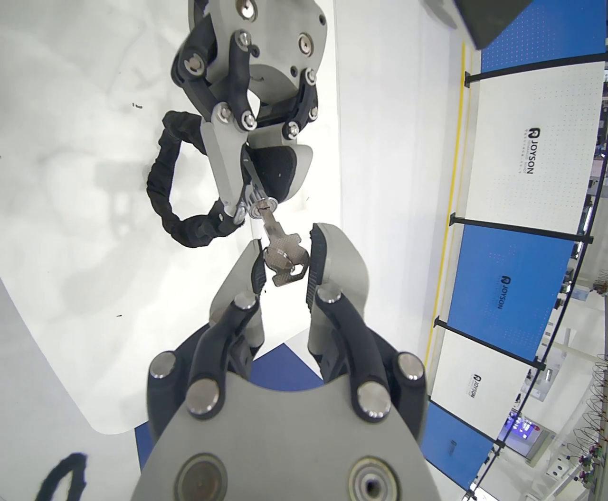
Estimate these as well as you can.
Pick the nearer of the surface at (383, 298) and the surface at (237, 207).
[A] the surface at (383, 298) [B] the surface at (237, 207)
B
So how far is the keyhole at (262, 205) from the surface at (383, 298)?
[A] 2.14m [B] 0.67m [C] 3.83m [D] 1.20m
A
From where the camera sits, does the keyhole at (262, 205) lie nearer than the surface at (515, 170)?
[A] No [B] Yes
B
